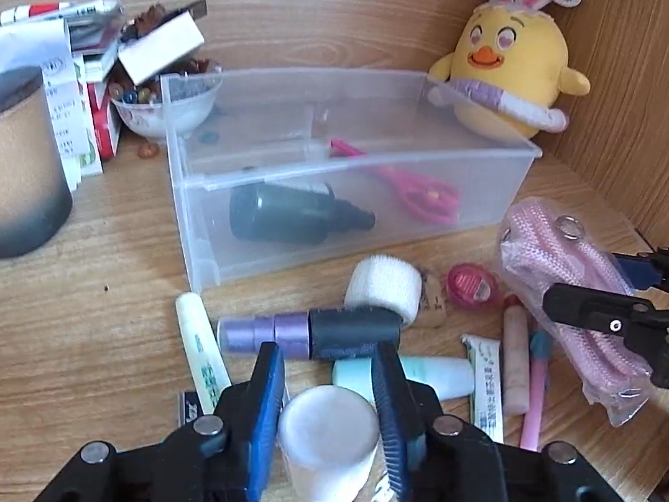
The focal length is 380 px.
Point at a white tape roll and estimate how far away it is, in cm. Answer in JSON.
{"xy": [390, 283], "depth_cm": 18.6}
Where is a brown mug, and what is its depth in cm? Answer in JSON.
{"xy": [20, 216], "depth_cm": 18.8}
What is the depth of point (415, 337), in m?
0.209
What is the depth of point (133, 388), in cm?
16.3
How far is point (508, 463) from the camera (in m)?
0.066
